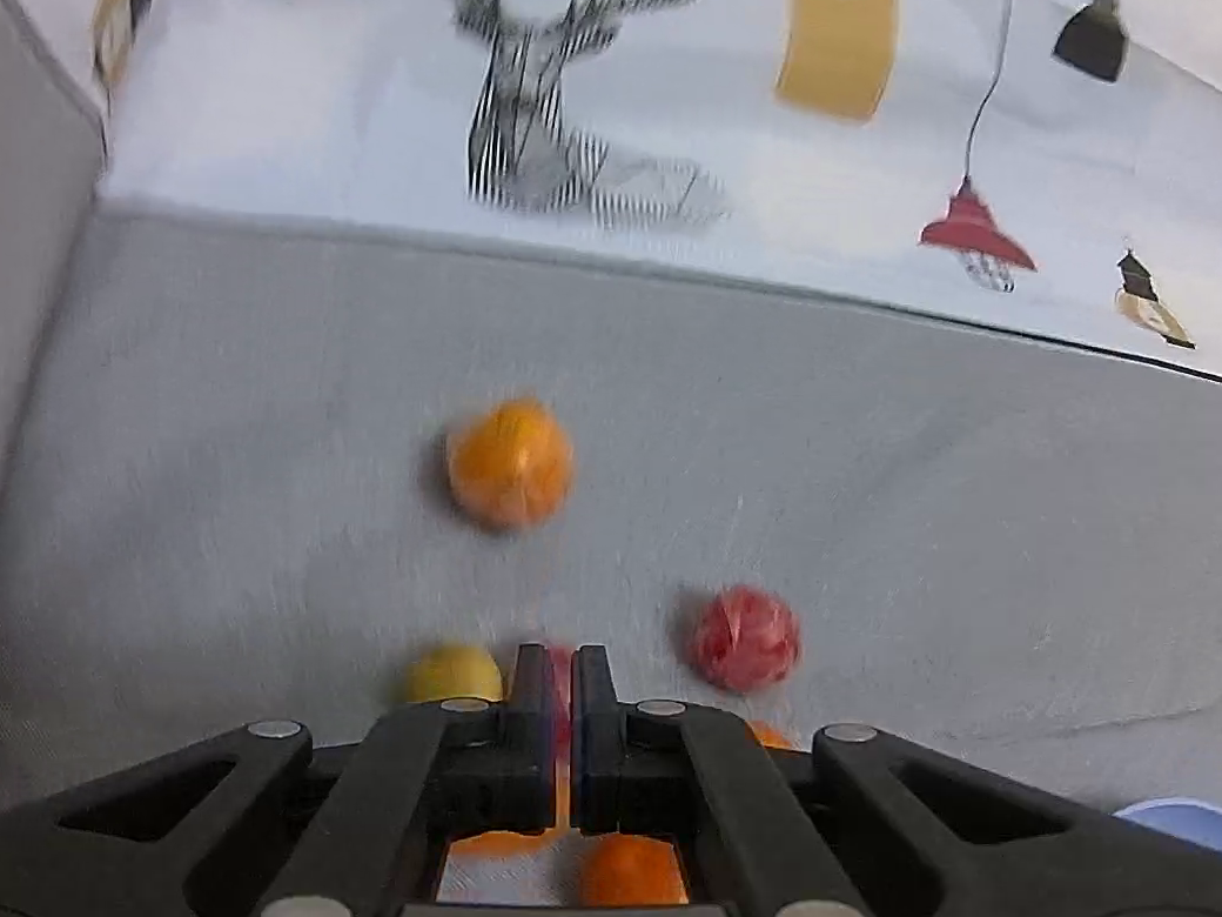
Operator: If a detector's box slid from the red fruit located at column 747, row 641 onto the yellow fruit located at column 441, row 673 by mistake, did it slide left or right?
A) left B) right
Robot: A)
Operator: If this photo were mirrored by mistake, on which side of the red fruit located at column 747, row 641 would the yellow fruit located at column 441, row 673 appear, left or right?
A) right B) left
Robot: A)
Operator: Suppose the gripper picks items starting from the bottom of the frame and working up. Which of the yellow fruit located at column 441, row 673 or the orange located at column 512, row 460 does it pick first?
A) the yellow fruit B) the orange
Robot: A)
